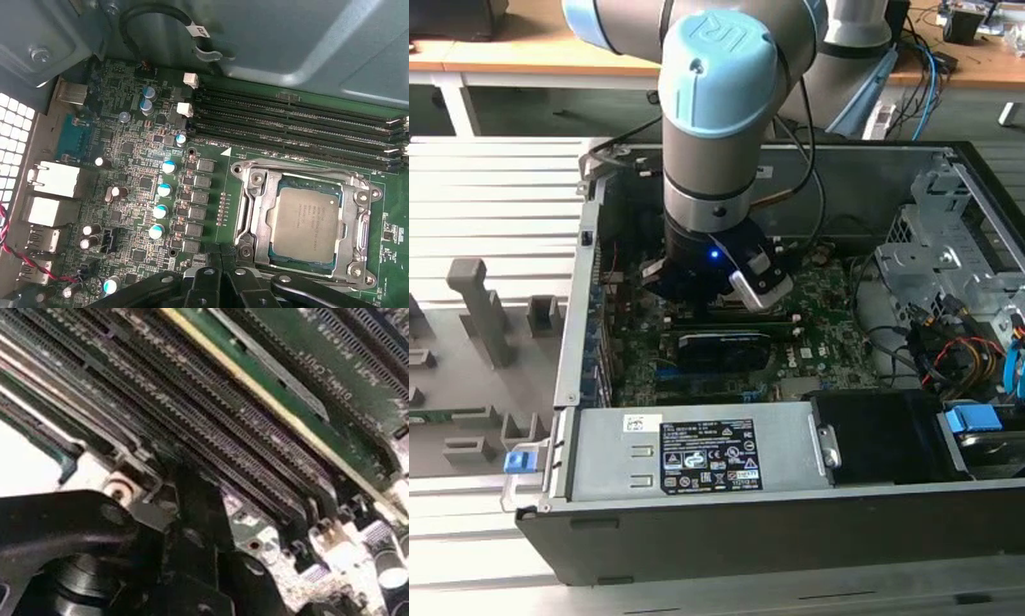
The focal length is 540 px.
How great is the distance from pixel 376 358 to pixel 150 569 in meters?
0.07

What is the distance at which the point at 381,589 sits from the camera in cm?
17.9

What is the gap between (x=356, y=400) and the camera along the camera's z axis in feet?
0.47

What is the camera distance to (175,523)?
12.3 centimetres

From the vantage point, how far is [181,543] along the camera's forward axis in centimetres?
11.7

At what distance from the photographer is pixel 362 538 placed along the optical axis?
14.6 centimetres

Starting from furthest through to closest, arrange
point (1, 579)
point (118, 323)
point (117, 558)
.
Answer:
point (118, 323)
point (117, 558)
point (1, 579)

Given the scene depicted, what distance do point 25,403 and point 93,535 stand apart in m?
0.05

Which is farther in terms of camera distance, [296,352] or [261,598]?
[296,352]

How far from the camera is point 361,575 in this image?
175 mm

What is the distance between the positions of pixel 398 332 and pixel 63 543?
91 mm

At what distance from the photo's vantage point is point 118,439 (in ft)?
0.49

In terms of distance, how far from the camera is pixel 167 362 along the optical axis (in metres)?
0.14

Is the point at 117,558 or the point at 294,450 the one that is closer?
the point at 117,558

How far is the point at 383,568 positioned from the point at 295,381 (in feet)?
0.21

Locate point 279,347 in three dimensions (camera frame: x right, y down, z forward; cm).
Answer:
(1.8, -2.7, 13.8)

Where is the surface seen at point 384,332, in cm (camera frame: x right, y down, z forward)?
(3.9, -2.8, 12.5)

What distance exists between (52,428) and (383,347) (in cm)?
8.2

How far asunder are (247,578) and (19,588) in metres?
0.05

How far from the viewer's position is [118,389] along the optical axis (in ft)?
0.46

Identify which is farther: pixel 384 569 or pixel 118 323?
pixel 384 569

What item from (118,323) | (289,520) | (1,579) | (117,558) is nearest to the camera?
(1,579)

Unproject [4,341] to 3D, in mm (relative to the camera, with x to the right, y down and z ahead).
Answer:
(-50, -30, 135)
